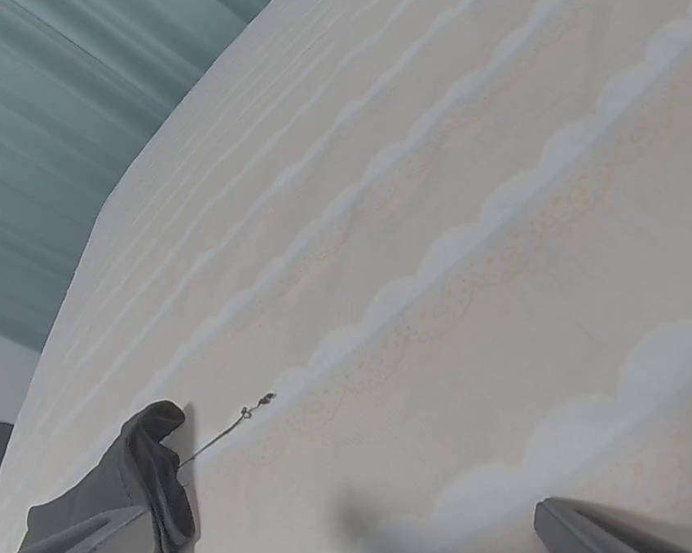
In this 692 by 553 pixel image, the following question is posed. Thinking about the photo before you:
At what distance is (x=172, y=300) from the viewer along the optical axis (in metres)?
0.310

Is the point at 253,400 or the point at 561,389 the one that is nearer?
the point at 561,389

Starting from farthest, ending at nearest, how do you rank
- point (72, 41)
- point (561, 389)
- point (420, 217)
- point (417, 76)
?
point (72, 41), point (417, 76), point (420, 217), point (561, 389)

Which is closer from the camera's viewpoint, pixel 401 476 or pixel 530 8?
pixel 401 476

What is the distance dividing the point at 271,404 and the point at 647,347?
136mm

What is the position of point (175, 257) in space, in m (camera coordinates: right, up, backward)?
(-0.150, 0.018, -0.358)

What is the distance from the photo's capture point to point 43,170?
1455 mm

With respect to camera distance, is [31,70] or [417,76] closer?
[417,76]

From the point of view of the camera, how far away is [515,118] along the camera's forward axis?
0.154 m

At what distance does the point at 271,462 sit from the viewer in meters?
0.151

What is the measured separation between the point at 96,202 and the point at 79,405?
152.1cm

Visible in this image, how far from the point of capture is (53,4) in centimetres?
108.8

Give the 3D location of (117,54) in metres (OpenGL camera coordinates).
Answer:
(-0.778, 0.778, -1.260)

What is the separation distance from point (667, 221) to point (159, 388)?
27.3cm

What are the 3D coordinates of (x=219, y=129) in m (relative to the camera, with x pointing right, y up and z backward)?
(-0.155, 0.184, -0.500)

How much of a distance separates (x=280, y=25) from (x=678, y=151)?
68.1cm

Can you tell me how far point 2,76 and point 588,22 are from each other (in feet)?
5.878

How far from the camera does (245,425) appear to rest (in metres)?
0.173

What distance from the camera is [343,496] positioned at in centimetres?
12.2

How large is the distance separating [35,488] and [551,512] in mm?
531

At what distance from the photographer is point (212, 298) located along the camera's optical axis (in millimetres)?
258

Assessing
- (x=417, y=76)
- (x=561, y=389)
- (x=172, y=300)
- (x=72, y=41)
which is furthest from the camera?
(x=72, y=41)

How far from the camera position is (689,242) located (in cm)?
8.9
